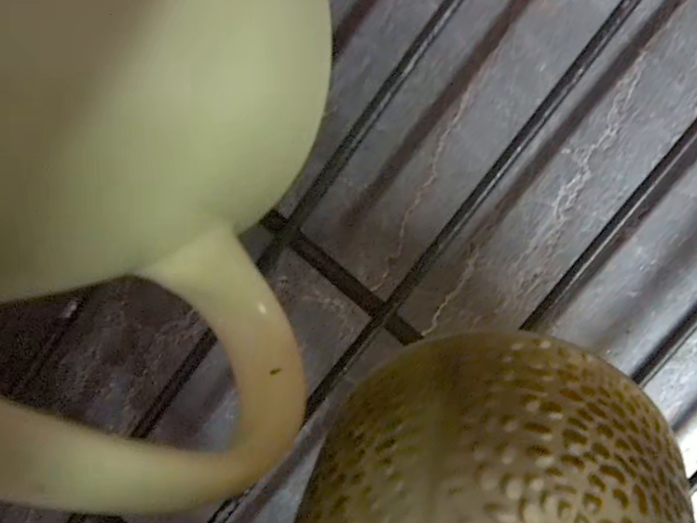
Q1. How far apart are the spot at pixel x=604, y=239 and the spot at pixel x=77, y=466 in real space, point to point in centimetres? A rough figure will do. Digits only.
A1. 12

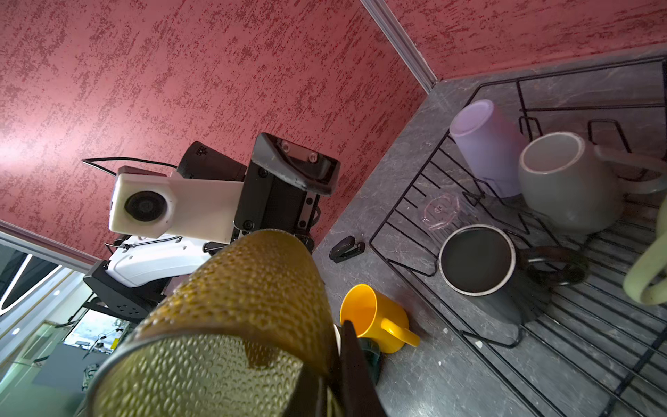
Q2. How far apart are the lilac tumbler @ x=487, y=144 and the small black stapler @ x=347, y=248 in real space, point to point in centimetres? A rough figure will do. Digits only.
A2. 37

